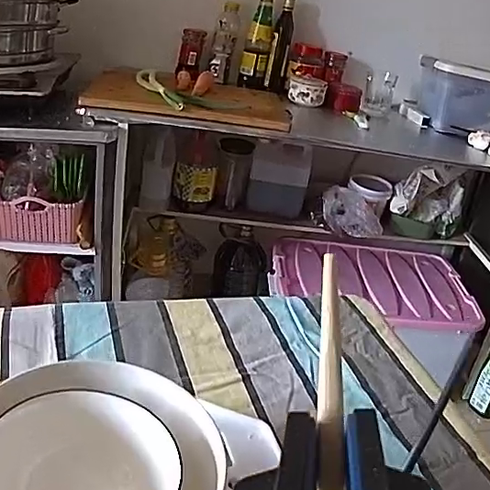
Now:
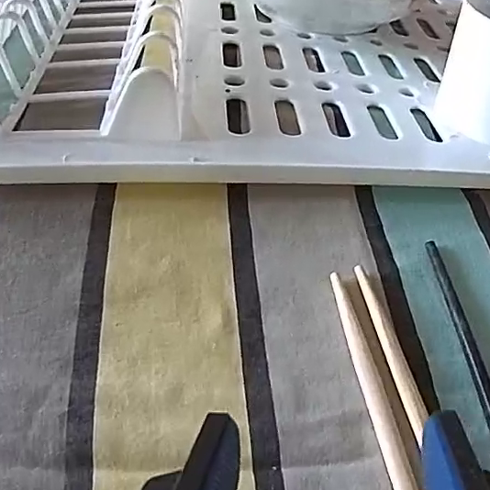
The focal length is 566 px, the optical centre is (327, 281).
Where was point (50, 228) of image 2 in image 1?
out of view
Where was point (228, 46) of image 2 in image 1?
out of view
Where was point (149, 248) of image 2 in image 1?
out of view
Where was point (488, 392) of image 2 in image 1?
out of view
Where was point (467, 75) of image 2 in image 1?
out of view
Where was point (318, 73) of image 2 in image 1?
out of view
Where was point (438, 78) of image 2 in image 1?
out of view
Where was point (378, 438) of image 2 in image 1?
out of view
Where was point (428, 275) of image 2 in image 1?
out of view
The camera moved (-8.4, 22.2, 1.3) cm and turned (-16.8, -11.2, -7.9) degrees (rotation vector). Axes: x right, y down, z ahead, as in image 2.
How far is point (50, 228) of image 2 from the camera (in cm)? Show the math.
In image 1: out of view, so can't triangulate
Estimated depth ~ 18.9 cm
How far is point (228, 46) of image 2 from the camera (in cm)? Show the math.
In image 1: out of view, so can't triangulate
Estimated depth ~ 29.6 cm
